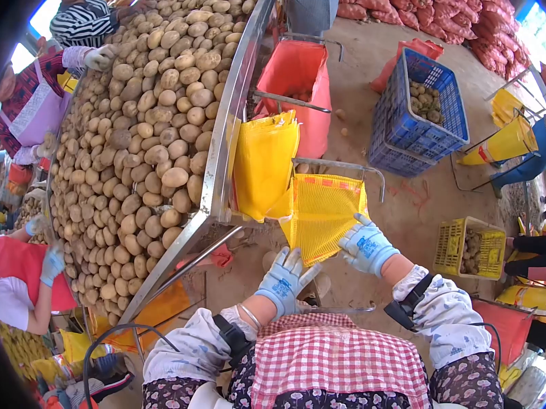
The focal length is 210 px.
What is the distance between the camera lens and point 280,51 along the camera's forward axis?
2.053 ft

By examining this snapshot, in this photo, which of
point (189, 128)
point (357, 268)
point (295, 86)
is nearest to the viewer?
point (357, 268)

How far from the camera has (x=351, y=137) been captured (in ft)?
4.145

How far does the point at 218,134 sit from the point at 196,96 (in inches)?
4.99

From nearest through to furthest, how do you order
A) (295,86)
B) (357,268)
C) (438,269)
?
(357,268) < (295,86) < (438,269)

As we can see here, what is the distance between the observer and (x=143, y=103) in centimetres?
44.1

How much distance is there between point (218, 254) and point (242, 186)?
2.068ft

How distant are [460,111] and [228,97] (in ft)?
3.436

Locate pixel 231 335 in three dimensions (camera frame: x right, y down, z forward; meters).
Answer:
(-0.074, 0.220, 0.299)

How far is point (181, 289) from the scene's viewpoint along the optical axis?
117.6 centimetres

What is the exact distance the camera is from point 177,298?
3.731 ft

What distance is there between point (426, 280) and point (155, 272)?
567 mm

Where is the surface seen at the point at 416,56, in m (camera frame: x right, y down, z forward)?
(0.734, -0.802, 0.696)

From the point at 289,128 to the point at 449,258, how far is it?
1188 millimetres

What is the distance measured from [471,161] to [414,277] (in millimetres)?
1625

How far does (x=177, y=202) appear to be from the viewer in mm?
429

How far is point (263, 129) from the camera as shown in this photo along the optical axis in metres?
0.604

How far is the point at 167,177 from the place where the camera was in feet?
1.349

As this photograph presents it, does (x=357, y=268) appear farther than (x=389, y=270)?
Yes

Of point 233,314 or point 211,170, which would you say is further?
point 211,170

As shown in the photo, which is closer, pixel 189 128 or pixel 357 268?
pixel 357 268

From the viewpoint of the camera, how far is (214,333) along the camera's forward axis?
0.952ft

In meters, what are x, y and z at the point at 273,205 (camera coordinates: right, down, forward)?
(0.001, 0.003, 0.811)
